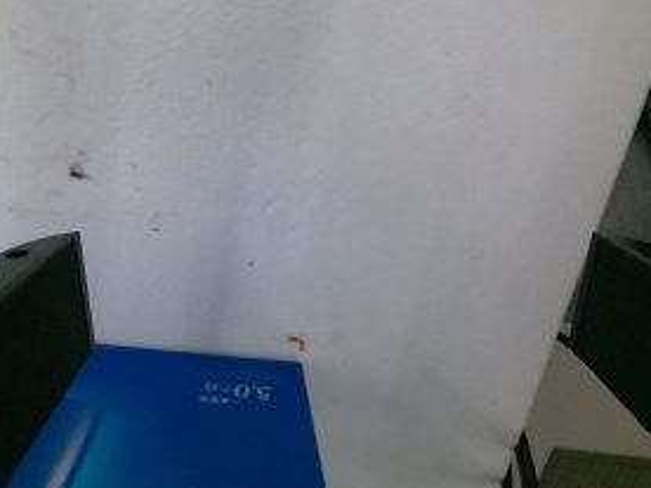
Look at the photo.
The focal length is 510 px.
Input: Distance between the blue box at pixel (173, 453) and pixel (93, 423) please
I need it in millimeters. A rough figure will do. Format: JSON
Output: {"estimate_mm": 36}
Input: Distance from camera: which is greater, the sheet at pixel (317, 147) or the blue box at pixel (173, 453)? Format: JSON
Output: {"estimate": "sheet"}
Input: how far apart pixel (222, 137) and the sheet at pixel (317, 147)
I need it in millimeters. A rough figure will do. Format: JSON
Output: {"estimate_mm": 43}
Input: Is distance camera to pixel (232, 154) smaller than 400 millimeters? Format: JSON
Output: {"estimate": true}
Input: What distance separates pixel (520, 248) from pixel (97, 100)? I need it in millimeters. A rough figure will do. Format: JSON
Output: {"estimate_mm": 217}
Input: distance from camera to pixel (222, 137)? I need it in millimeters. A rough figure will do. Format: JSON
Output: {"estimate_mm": 227}
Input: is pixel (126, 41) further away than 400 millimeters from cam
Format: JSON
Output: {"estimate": false}
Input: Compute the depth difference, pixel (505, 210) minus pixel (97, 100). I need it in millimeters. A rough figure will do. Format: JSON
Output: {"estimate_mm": 52}
